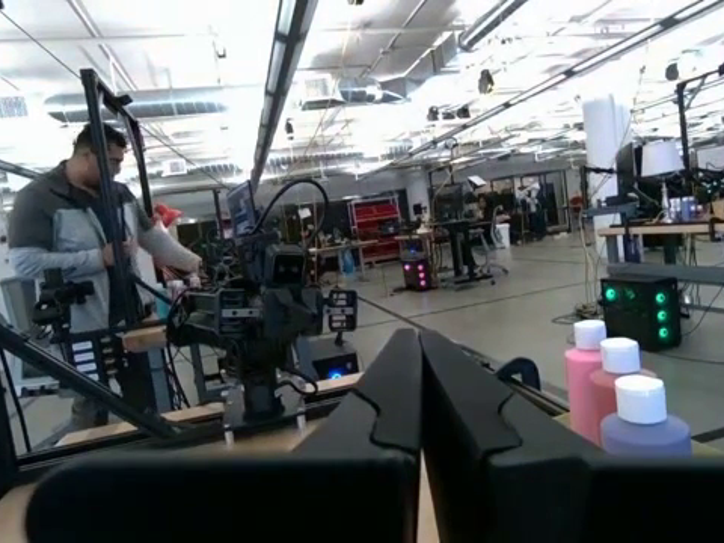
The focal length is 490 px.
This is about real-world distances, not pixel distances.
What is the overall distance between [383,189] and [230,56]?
233.3 cm

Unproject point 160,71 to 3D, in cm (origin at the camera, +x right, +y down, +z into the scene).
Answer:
(-205.8, -204.3, 503.1)

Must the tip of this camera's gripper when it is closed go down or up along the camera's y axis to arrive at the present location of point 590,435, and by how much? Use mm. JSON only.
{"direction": "down", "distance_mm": 131}

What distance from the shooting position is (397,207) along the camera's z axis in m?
6.154

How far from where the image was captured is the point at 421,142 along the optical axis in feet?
19.368

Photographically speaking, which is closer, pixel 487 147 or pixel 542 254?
pixel 487 147

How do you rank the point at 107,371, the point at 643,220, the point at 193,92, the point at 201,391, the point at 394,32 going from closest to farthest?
1. the point at 107,371
2. the point at 201,391
3. the point at 643,220
4. the point at 394,32
5. the point at 193,92

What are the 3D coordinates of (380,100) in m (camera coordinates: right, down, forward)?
(0.219, -1.966, 5.613)

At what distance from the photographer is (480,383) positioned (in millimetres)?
77

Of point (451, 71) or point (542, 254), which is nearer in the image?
point (451, 71)

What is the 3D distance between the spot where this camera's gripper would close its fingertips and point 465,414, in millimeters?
39

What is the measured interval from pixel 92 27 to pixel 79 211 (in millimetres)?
3173

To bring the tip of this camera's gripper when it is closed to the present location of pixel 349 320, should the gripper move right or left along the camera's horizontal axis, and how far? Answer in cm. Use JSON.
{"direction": "left", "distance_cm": 3.1}

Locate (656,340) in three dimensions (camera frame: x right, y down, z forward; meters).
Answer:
(2.000, 0.466, 3.256)

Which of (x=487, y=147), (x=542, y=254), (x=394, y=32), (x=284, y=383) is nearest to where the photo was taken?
(x=284, y=383)

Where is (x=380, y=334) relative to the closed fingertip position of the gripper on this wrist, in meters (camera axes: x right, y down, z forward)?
(0.170, 0.586, 4.634)

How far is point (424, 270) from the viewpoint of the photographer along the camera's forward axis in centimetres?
648.6

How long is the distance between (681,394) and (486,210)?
153.88 inches

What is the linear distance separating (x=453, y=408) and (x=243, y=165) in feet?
19.664

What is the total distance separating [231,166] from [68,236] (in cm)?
407.6

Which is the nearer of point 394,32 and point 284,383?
point 284,383

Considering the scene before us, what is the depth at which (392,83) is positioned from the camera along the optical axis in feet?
18.470

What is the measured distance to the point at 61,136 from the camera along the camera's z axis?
4855mm

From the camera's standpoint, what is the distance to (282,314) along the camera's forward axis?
0.595 meters

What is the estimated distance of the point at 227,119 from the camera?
5.602 m

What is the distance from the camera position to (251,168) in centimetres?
578.0

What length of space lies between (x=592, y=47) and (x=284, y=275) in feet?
18.360
